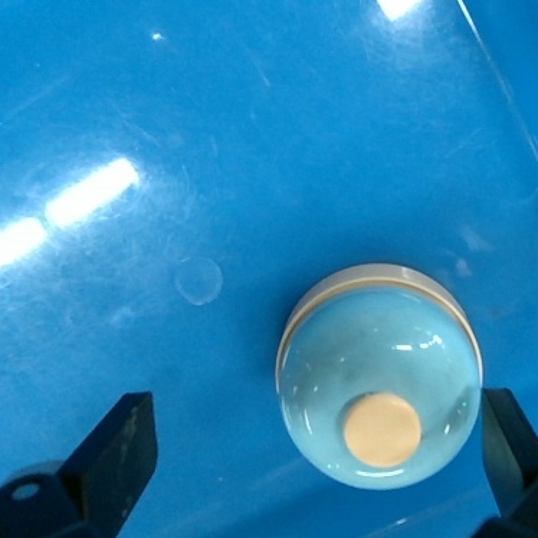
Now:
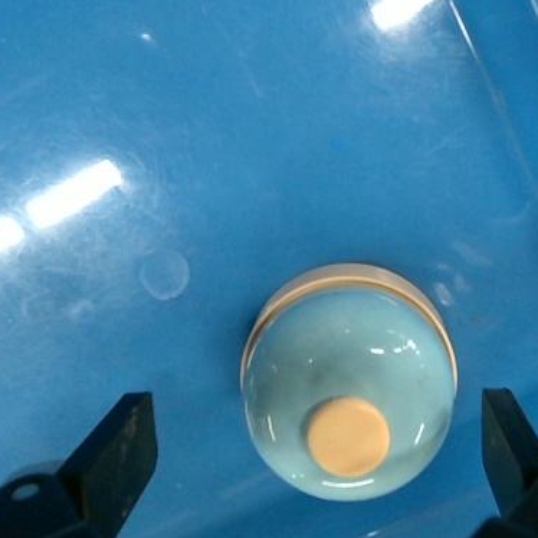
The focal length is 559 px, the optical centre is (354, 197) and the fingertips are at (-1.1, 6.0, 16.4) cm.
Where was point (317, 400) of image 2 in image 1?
[351, 396]
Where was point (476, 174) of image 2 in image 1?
[487, 158]
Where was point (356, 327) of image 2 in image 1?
[383, 325]
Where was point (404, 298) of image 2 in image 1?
[428, 295]
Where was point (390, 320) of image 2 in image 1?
[416, 317]
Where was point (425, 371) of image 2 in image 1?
[451, 365]
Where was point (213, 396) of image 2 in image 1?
[249, 393]
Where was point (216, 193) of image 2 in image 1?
[245, 202]
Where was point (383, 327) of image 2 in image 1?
[409, 324]
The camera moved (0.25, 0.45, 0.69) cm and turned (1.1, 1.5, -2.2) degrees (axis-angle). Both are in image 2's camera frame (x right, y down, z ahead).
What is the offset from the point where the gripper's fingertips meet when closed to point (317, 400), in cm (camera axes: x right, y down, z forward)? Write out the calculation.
Match in image 1: (351, 396)
Lens distortion: small, but there's too little parallax to triangulate reliably
Depth ≈ 13.7 cm
Right of the camera = (x - centre x) × depth / focal length = (317 - 354) × 13.7 / 559 = -0.9 cm
Down from the camera = (y - centre y) × depth / focal length = (400 - 197) × 13.7 / 559 = 5.0 cm
Offset = (right, down, depth) - fingertips = (-0.9, 5.0, 13.7) - (-1.1, 6.0, 16.4) = (0.2, -1.0, -2.7) cm
Between the fingers? maybe
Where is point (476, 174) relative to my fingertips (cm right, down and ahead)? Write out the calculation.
Match in image 1: (487, 158)
Lens distortion: small
Without the rotation = (487, 158) rotated by (-1.1, -1.5, 2.2) degrees = (473, 174)
Shift in x = 473 - 476 = -3 px, too small to triangulate
Depth ≈ 16.8 cm
Right of the camera = (x - centre x) × depth / focal length = (476 - 354) × 16.8 / 559 = 3.7 cm
Down from the camera = (y - centre y) × depth / focal length = (174 - 197) × 16.8 / 559 = -0.7 cm
Offset = (right, down, depth) - fingertips = (3.7, -0.7, 16.8) - (-1.1, 6.0, 16.4) = (4.8, -6.7, 0.4) cm
Between the fingers? no
